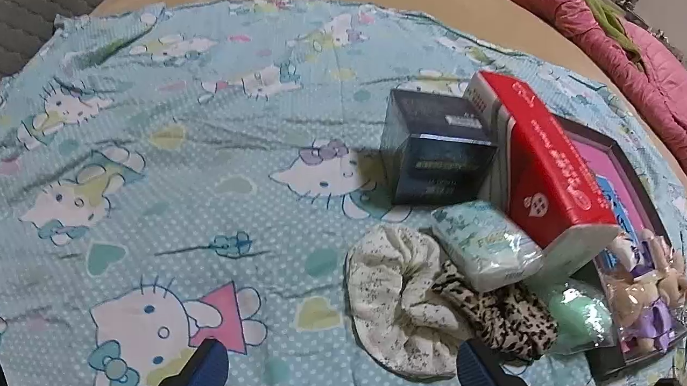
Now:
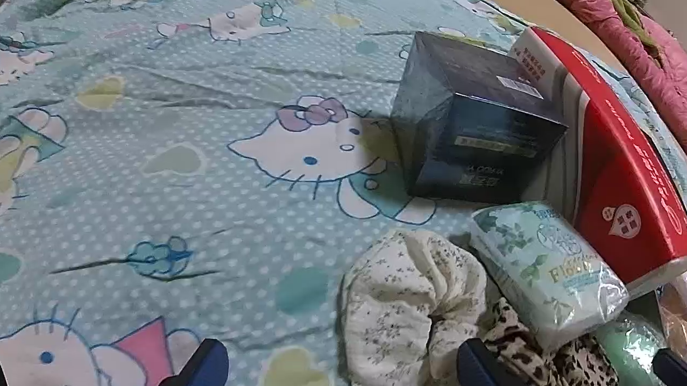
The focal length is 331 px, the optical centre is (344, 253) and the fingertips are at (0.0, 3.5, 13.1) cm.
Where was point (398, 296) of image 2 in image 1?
[380, 262]
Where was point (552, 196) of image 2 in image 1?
[494, 196]
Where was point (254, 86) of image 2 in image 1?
[281, 134]
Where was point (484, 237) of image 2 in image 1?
[438, 225]
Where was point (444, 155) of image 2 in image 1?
[412, 175]
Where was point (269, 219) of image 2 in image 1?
[300, 220]
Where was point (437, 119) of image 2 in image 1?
[403, 152]
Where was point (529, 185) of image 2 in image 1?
[479, 190]
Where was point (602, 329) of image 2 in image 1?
[542, 289]
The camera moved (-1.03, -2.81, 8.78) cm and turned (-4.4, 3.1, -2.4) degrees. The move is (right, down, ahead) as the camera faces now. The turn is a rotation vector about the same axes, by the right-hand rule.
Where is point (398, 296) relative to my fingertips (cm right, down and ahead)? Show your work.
In image 1: (380, 262)
Lens distortion: small
Without the rotation = (380, 262) rotated by (4.4, -3.1, 2.4) degrees = (362, 238)
Parallax in y = 238 - 296 = -58 px
Pixels from centre = 238 - 253 = -15 px
Depth = (focal length * move down - pixels from centre * move ahead) / parallax = (331 * (-2.81) - (-15) * 8.78) / (-58) = (-930.11 - (-131.7)) / (-58) = -798.41 / (-58) = 13.8 cm
Right of the camera = (x - centre x) * depth / focal length = (398 - 344) * 13.8 / 331 = 2.3 cm
Down from the camera = (y - centre y) * depth / focal length = (296 - 253) * 13.8 / 331 = 1.8 cm
From the fingertips = (right, down, depth) - fingertips = (2.3, 1.8, 13.8) - (0.0, 3.5, 13.1) = (2.3, -1.7, 0.7) cm
Would the fingertips close on that exact spot? maybe
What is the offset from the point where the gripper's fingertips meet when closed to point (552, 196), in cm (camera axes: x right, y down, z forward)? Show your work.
In image 1: (494, 196)
Lens distortion: too large to triangulate
Estimated depth: about 16.4 cm
Right of the camera: about 12.2 cm
Down from the camera: about -3.3 cm
From the fingertips = (right, down, depth) - fingertips = (12.2, -3.3, 16.4) - (0.0, 3.5, 13.1) = (12.2, -6.8, 3.3) cm
Would the fingertips close on that exact spot? no
